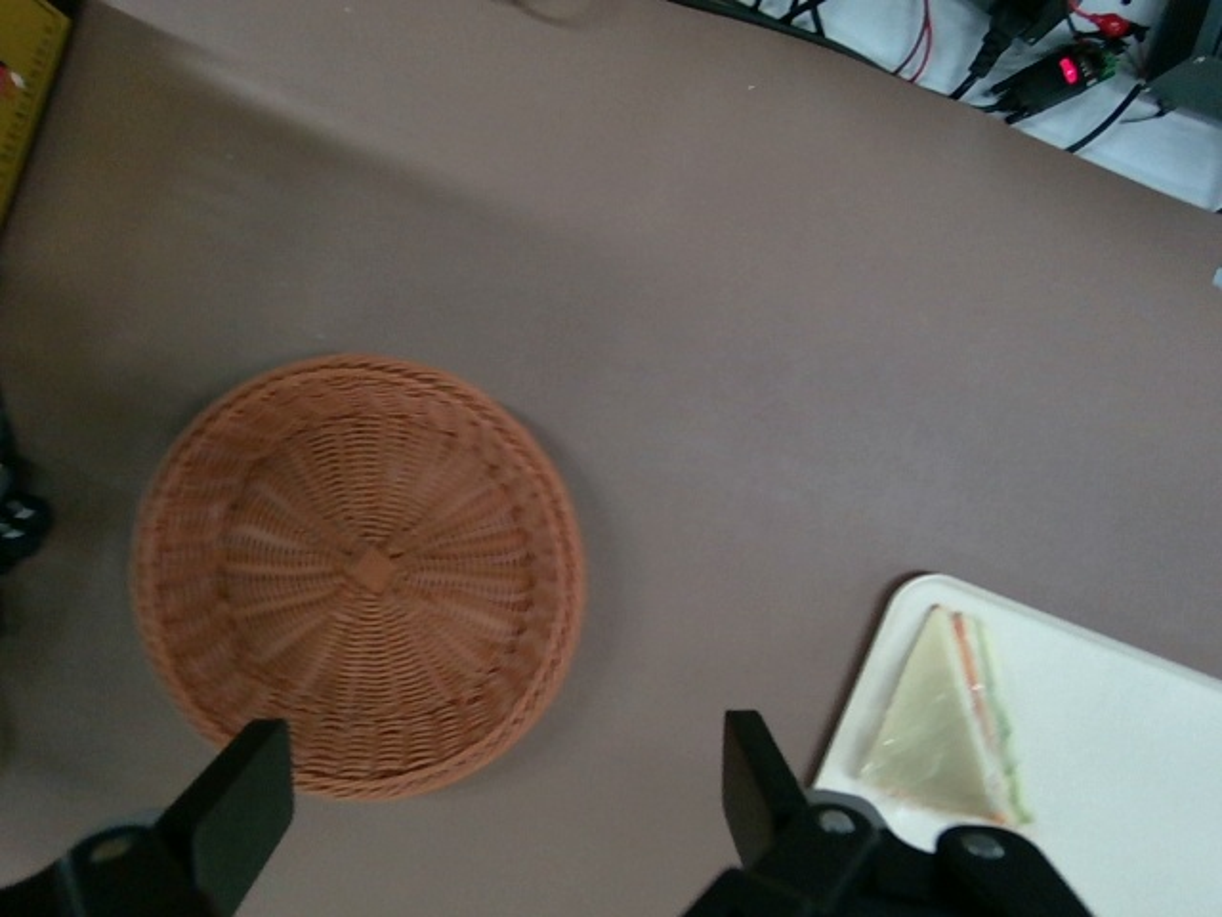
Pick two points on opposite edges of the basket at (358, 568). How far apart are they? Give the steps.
True size ~ 29.1 cm
Edge pixels: (162, 468), (560, 681)
Apparent size = sqrt((560 - 162)**2 + (681 - 468)**2) = 451 px
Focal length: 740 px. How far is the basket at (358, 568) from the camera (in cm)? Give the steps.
Distance from the camera = focal length * true size / apparent size = 740 * 29.1 / 451 = 47.7 cm
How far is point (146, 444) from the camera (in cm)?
52.7
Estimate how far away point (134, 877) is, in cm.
9.2
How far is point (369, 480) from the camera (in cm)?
52.2
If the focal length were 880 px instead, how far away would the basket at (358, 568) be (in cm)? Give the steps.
Distance from the camera = focal length * true size / apparent size = 880 * 29.1 / 451 = 56.8 cm
